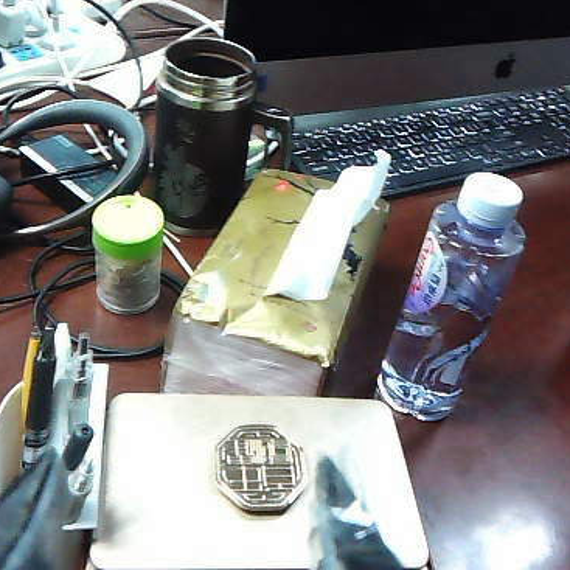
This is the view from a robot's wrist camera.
Ignore everything else; how wide is the wooden box? Round it.
4cm
Distance from the pen holder seen at x=0, y=446 to the wooden box seen at x=258, y=476? Round it.
12cm
